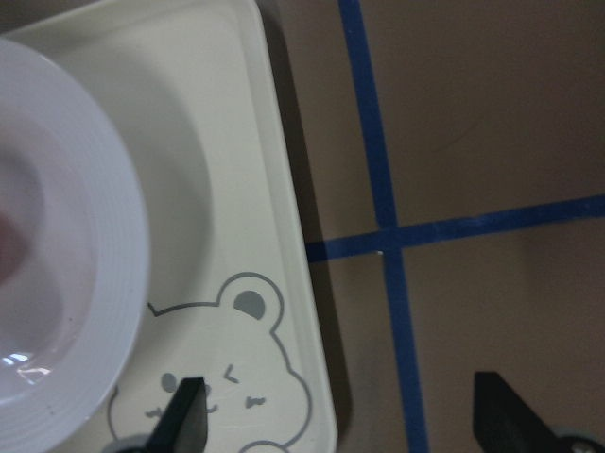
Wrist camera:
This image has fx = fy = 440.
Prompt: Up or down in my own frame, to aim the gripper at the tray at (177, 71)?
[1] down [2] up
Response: 2

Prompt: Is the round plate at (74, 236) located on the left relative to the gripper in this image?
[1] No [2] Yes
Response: 2

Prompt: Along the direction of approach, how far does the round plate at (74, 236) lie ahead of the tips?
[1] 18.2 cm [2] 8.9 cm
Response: 2

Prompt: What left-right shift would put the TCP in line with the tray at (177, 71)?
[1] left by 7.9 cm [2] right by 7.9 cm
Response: 1

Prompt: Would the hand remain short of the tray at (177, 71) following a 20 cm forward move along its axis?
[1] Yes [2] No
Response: 2

